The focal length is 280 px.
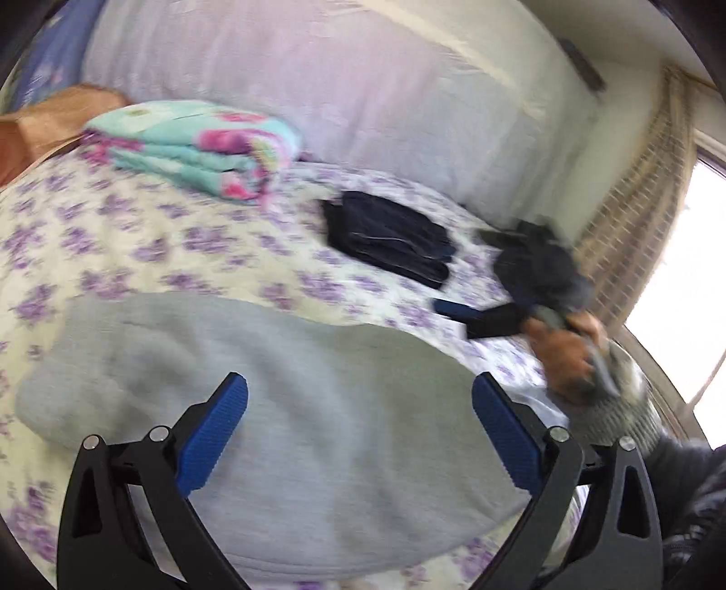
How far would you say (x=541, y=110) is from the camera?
73.7 centimetres

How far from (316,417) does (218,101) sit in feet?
2.854

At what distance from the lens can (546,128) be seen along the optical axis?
778 millimetres

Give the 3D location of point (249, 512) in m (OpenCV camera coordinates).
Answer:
(-0.053, 0.104, 0.099)

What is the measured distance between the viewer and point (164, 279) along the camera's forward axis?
0.703ft

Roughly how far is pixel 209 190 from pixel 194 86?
53.1cm

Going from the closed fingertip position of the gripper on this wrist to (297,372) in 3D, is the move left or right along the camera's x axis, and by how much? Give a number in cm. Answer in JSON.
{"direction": "left", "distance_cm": 3.8}

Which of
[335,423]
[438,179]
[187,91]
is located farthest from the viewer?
[438,179]

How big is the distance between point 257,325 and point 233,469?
0.296ft

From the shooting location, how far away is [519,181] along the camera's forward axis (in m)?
0.889

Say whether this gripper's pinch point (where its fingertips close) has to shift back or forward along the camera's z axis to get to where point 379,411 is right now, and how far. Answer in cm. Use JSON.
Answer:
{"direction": "forward", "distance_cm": 7.1}

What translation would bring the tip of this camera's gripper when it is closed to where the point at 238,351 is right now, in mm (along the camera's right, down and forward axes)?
(-69, -5, 18)

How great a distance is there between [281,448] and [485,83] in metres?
1.092

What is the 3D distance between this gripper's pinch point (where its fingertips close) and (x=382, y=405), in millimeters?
93

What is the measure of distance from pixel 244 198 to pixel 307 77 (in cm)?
50.9

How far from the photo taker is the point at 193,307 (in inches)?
5.75

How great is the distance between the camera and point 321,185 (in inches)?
28.34

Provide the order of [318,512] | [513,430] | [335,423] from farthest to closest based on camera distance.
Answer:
[335,423] > [318,512] > [513,430]

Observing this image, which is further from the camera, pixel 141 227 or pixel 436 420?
pixel 141 227

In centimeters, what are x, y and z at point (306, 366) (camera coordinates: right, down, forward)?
(-3.4, 4.4, 17.6)

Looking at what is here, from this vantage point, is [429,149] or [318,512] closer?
[318,512]

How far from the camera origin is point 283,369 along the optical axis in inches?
6.39

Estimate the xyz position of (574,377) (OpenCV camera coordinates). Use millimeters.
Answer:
(197, 72, 192)

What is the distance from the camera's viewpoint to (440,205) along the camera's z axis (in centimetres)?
86.6

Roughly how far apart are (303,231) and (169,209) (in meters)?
0.238

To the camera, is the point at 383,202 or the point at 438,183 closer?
the point at 383,202

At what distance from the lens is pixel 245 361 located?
14.9 cm
